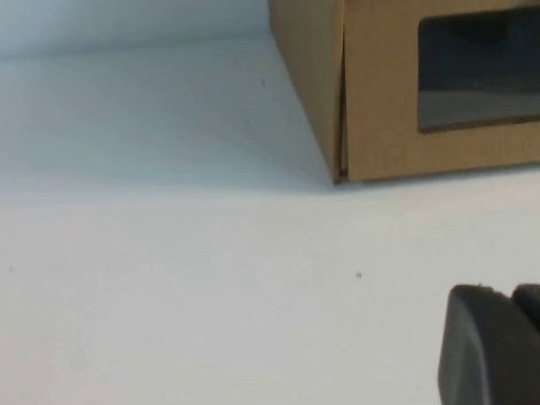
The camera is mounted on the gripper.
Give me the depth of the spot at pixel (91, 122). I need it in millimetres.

485

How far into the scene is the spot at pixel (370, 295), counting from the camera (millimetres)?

329

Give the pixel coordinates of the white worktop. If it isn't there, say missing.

(101, 249)

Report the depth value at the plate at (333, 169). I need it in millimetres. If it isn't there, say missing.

missing

